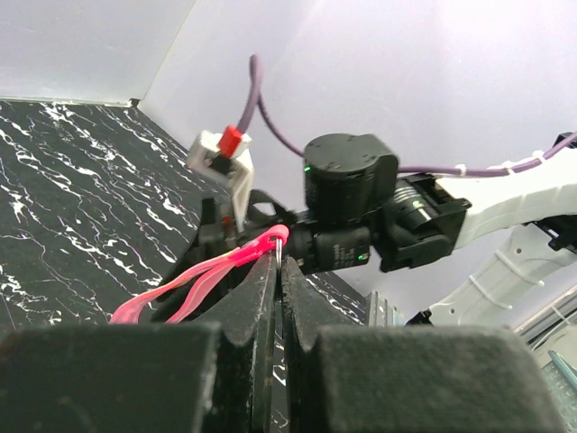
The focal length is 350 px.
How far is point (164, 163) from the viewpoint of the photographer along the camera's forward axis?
0.706m

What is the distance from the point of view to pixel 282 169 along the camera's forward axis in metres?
0.829

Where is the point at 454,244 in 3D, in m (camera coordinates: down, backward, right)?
(0.024, -0.331, 0.163)

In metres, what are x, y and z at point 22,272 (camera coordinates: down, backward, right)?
(0.053, -0.346, -0.257)

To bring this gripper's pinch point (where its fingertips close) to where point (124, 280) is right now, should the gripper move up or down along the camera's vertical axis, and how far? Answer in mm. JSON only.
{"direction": "down", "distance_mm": 54}

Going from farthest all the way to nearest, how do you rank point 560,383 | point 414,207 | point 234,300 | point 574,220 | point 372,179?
point 560,383, point 574,220, point 414,207, point 372,179, point 234,300

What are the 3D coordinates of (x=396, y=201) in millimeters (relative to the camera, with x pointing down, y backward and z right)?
(-15, -298, 96)

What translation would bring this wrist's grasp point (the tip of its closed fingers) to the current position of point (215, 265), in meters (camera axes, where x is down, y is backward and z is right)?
(0.002, -0.008, -0.028)

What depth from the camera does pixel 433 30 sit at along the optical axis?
26.76 inches

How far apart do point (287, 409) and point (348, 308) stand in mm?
329

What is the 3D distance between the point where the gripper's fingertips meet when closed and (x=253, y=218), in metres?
0.157

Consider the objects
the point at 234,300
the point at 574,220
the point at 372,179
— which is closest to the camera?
the point at 234,300

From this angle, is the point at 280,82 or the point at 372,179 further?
the point at 280,82

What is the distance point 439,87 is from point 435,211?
1.639 feet

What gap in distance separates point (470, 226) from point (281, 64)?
59.5 cm

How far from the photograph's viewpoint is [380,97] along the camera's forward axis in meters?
0.737

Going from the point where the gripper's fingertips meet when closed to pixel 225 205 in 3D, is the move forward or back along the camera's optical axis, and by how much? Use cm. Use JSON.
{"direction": "forward", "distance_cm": 14.6}

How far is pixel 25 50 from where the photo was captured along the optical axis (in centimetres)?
55.8

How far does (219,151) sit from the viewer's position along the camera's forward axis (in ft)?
0.850

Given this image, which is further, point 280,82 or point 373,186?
point 280,82

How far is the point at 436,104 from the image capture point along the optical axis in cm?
70.9

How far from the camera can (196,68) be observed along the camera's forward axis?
83.4 cm

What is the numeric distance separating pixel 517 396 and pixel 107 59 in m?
0.848

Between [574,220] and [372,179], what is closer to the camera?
[372,179]

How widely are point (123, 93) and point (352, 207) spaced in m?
0.744

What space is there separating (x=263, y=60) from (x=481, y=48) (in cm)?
43.0

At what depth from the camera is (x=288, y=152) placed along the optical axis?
2.672 feet
